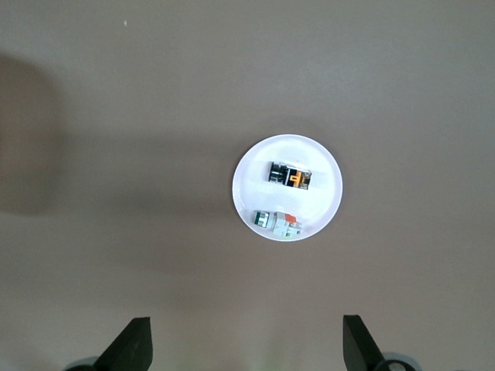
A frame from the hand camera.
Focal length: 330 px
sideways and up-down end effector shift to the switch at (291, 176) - Right: 52 mm; up: 60 mm
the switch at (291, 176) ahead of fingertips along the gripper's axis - 379 mm
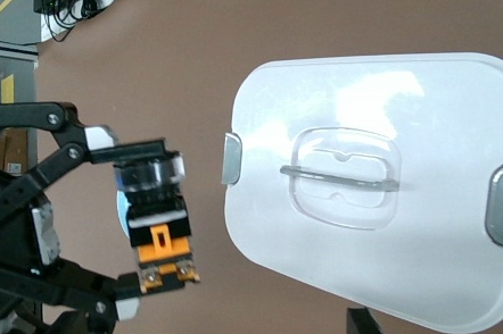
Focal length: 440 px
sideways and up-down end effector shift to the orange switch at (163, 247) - Left: 26 mm; up: 16 mm
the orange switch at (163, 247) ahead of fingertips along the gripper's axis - 35 mm
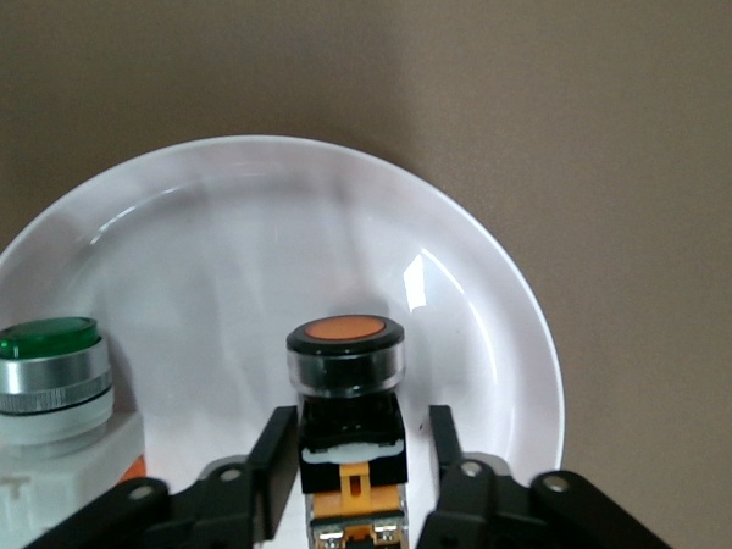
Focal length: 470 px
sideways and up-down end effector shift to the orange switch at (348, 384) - Left: 1 mm; up: 31 mm
